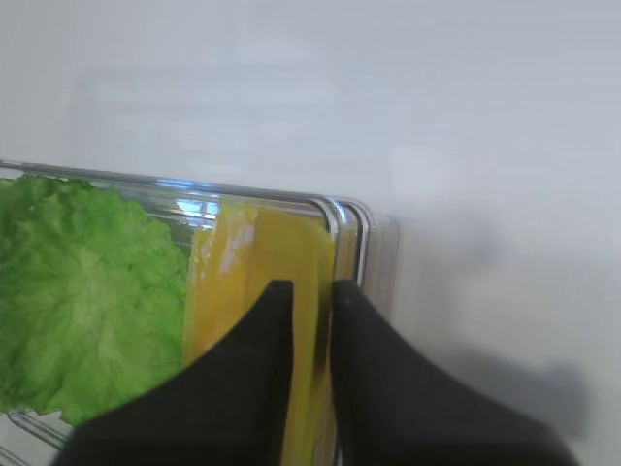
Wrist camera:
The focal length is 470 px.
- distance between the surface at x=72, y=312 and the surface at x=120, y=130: 109 mm
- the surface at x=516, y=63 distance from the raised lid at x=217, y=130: No raised lid in view
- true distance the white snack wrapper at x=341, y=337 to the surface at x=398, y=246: No white snack wrapper in this image
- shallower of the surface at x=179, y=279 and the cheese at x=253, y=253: The cheese at x=253, y=253
